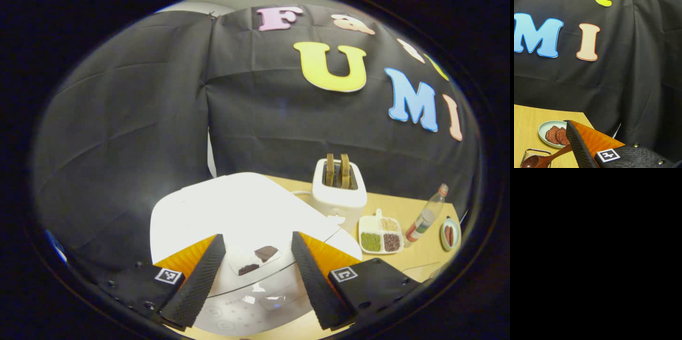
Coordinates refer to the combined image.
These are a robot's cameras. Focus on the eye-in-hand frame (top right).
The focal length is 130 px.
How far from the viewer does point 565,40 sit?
0.811 m

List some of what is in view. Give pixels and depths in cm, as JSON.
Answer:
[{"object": "plate", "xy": [544, 129], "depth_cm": 50.5}, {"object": "worktop", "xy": [516, 127], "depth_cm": 45.2}, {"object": "spoon", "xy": [542, 160], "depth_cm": 25.7}]

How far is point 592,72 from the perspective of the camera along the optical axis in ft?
3.122

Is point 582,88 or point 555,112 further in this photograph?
point 582,88

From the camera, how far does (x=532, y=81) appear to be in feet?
2.538

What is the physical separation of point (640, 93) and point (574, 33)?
671mm

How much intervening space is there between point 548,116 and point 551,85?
278mm

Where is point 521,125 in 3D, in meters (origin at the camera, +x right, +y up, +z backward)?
(-0.313, -0.223, -0.481)

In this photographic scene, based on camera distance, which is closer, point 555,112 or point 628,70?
point 555,112

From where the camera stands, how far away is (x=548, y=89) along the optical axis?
2.739 ft

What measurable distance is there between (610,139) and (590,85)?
2.814 ft

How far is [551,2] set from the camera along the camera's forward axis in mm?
702

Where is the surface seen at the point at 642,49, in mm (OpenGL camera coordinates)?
(366, 264, -942)

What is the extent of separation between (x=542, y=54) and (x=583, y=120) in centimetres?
53.0

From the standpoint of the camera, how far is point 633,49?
994 mm

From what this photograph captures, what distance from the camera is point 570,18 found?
79.5 centimetres

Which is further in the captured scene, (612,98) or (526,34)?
(612,98)

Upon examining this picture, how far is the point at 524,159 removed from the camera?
299 mm
